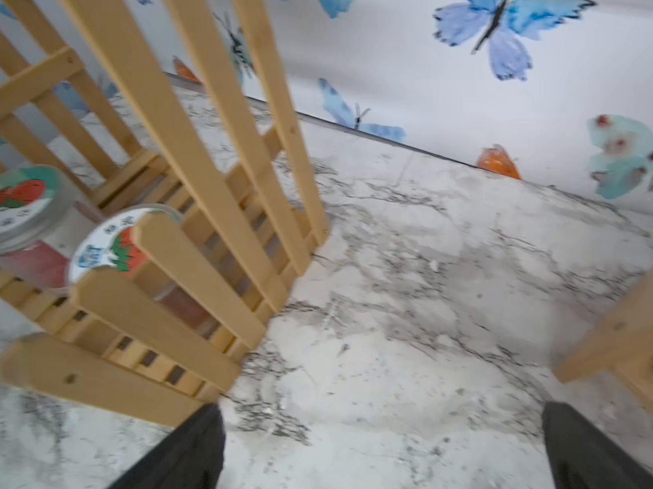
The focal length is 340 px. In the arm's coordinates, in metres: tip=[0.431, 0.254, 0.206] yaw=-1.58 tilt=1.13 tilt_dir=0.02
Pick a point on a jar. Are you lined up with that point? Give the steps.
Jar: pixel (26, 219)
Going straight down, the gripper lands at: (391, 484)
Error right in the picture: about -0.283 m
Error up in the picture: about 0.152 m
Picture right, in the arm's axes = (cos(yaw), sin(yaw)) = (cos(-1.58), sin(-1.58)) = (-0.009, -1.000)
Picture up, in the arm's axes = (-sin(yaw), cos(yaw)) = (1.000, -0.009)
Move = error right * picture right + error up * picture up = -0.283 * (-0.009, -1.000) + 0.152 * (1.000, -0.009) = (0.155, 0.282) m
Target = tip + move = (0.431, 0.254) + (0.155, 0.282) = (0.586, 0.536) m
Distance to move = sqrt(0.155^2 + 0.282^2) = 0.322 m
Lined up (within 0.02 m)? 0.322 >= 0.02, so no
